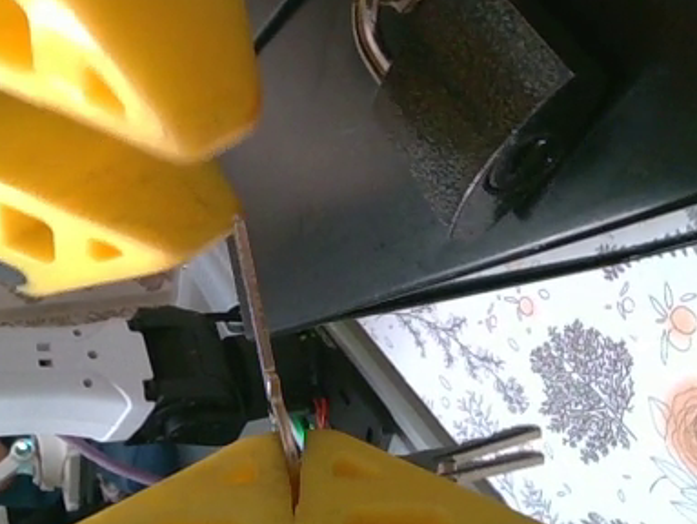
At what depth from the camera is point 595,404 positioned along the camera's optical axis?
1.076 feet

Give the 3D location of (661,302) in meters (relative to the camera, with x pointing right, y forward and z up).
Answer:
(0.123, 0.294, -0.015)

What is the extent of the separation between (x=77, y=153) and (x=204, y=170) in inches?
0.80

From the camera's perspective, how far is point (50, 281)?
0.113 metres

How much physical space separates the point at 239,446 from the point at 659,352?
0.251 m

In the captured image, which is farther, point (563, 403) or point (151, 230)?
point (563, 403)

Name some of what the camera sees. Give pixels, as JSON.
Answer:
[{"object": "small silver key", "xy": [257, 308]}]

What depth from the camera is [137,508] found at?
2.84 inches

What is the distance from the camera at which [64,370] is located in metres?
0.404

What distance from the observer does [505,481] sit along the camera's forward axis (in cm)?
38.6

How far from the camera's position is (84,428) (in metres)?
0.422

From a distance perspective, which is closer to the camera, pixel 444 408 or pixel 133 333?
pixel 444 408

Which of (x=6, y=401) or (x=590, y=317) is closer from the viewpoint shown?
(x=590, y=317)

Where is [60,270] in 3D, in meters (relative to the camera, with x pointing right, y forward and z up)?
(-0.046, 0.110, -0.001)

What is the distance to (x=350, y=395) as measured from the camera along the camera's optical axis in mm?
495

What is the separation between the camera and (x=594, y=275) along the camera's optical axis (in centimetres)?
31.8

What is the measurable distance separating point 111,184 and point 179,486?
0.050 metres

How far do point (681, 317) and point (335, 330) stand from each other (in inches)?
10.50
